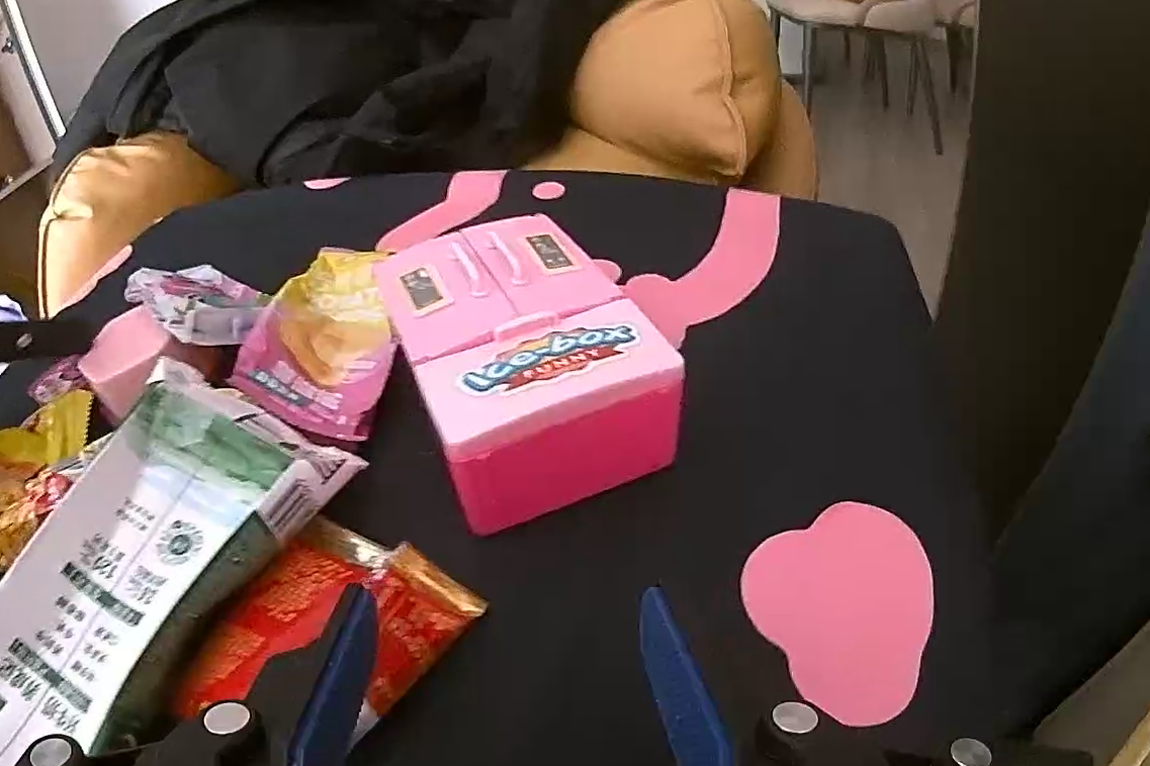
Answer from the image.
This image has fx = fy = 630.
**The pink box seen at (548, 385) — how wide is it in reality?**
Approx. 2.8 in.

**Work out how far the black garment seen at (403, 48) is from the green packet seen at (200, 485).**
Approx. 20.0 in.

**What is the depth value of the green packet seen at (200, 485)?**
Approx. 6.6 in.

